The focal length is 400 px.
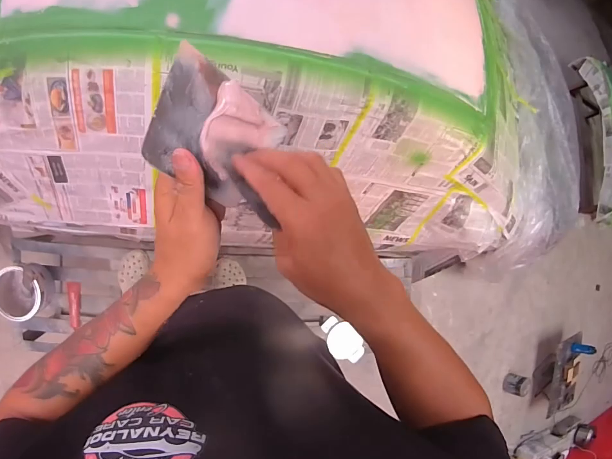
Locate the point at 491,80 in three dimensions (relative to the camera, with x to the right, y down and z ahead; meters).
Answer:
(0.639, -0.472, 1.156)

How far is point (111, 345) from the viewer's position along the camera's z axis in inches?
11.53

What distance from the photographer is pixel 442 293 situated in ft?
8.531

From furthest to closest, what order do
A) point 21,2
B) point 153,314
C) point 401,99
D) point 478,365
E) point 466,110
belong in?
point 478,365 > point 466,110 > point 401,99 > point 21,2 > point 153,314

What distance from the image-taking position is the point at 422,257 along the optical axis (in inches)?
70.08

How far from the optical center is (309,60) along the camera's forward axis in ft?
2.625

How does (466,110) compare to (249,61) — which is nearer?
(249,61)

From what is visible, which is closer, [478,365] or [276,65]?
[276,65]

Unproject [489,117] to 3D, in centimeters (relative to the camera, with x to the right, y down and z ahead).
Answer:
(59.1, -33.3, 112.4)

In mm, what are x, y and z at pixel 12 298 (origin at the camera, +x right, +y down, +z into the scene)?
(-962, 255, 1045)

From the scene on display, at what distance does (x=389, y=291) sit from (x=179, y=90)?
22.4 cm

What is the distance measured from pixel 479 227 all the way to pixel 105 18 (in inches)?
53.62

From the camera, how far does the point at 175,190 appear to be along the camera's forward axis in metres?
0.289

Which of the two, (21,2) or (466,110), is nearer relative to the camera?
(21,2)

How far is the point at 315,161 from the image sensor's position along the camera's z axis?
0.306 meters

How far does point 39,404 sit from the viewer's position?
25.5 cm

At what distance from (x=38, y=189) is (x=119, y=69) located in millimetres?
491

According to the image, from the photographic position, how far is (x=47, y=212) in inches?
40.19

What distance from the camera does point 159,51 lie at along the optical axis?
700 mm

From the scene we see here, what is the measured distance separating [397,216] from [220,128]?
1.094 meters

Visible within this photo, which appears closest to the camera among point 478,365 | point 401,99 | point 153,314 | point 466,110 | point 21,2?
point 153,314

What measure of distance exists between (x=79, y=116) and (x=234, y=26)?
39.8cm

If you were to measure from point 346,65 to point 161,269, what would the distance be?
708 millimetres
